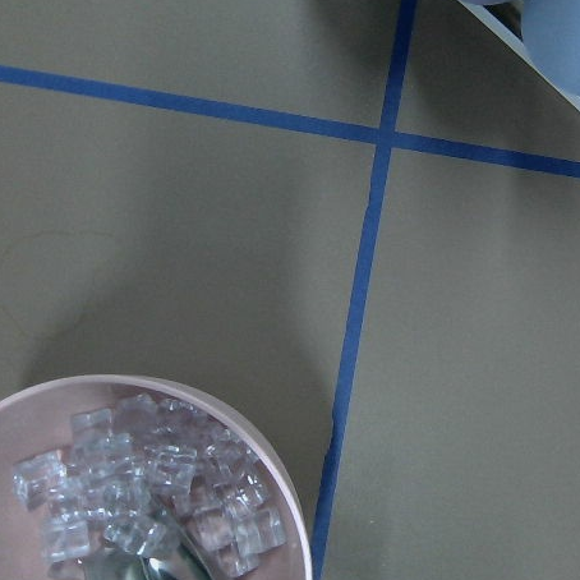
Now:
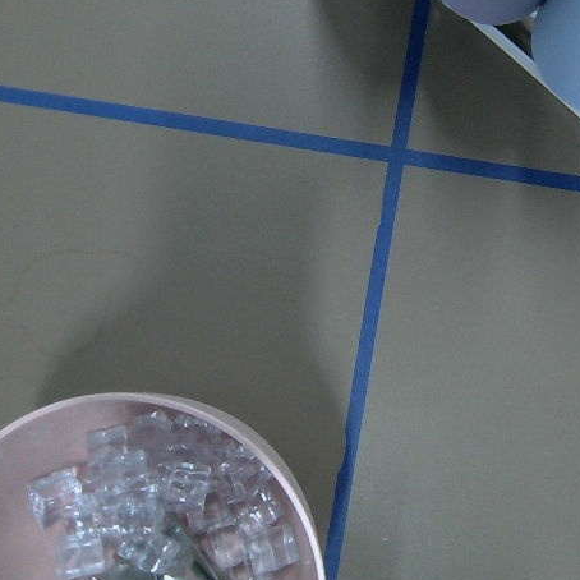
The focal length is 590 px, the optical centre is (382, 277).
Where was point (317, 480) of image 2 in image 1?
[304, 463]
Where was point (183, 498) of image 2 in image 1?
[169, 481]
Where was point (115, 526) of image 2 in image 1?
[100, 510]
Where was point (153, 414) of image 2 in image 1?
[139, 397]
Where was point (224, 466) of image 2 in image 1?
[210, 450]
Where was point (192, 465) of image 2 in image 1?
[178, 448]
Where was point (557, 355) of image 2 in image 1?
[544, 339]
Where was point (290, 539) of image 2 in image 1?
[277, 522]
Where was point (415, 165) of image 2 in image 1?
[403, 148]
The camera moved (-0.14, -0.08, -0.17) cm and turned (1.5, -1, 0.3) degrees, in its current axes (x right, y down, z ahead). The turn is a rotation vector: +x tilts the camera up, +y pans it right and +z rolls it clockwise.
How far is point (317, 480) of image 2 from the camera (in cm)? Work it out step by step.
Same point in image 1: (304, 463)
Lens distortion: small
Without the rotation = (304, 463) rotated by (-1.5, 1, -0.3) degrees = (315, 480)
Disparity in x = 315 - 317 = -2 px, too small to triangulate
Depth by eye: about 38.1 cm
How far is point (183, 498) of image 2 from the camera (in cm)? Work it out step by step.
Same point in image 1: (169, 481)
Lens distortion: small
Without the rotation = (169, 481) rotated by (-1.5, 1, -0.3) degrees = (180, 498)
Disparity in x = 180 - 183 = -3 px, too small to triangulate
Depth by eye: about 34.1 cm
